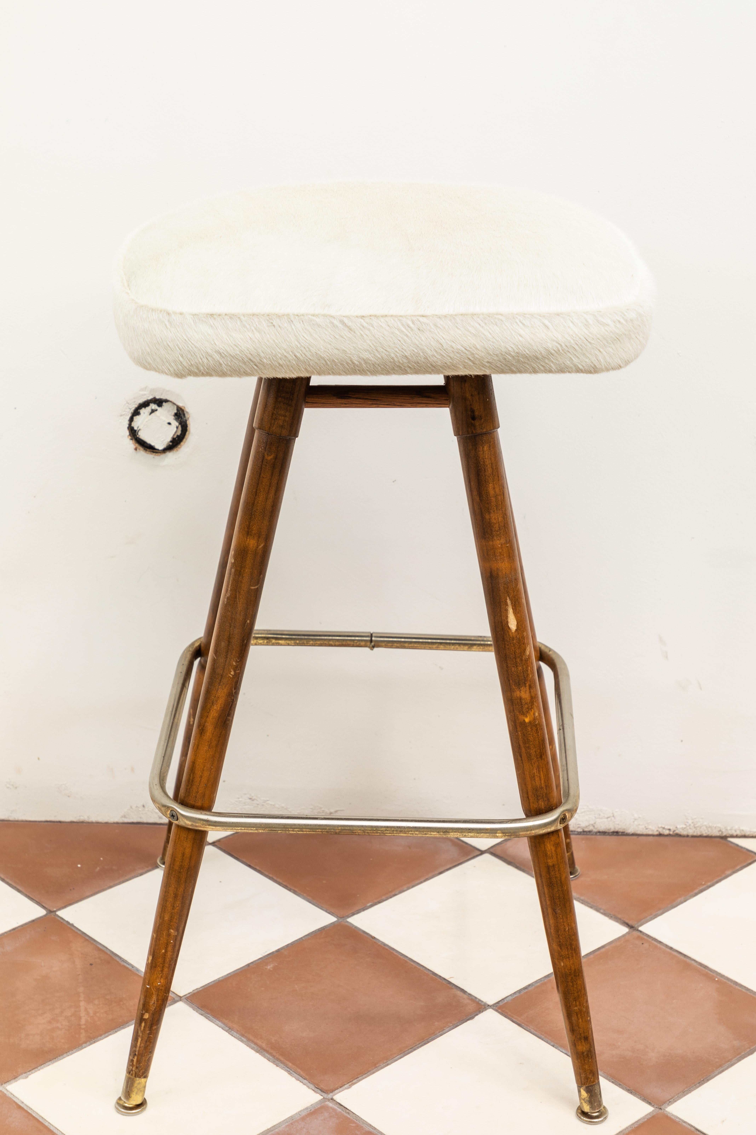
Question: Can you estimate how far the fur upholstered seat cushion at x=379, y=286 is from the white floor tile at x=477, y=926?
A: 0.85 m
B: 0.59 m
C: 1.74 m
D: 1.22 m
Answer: A

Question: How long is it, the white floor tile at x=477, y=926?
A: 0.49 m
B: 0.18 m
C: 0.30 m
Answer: C

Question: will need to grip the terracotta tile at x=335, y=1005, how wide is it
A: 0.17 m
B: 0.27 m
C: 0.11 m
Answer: A

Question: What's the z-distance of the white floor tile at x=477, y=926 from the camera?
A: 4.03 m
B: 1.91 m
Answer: B

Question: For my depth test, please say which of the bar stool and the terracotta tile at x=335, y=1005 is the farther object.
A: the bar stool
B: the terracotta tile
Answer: B

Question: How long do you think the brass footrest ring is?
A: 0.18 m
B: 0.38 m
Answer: B

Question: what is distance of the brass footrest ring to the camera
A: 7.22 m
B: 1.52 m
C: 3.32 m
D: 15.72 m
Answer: B

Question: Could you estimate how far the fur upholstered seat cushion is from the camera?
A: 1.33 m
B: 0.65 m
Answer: A

